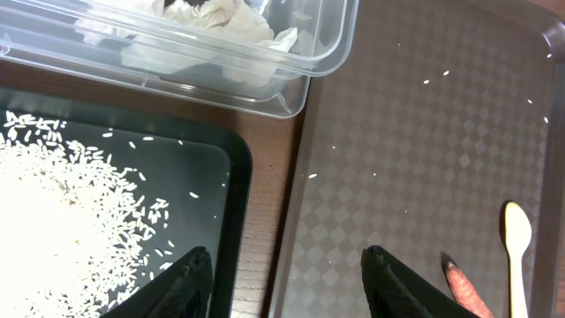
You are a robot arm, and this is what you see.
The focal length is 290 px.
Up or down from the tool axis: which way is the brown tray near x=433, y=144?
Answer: down
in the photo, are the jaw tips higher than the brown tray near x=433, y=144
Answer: no
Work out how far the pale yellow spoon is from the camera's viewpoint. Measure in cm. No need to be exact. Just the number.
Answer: 29
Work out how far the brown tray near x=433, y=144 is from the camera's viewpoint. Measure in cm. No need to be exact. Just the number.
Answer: 27
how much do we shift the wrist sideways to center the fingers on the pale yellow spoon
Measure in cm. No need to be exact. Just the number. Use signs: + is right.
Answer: +24
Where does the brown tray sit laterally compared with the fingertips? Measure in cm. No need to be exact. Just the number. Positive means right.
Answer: +14
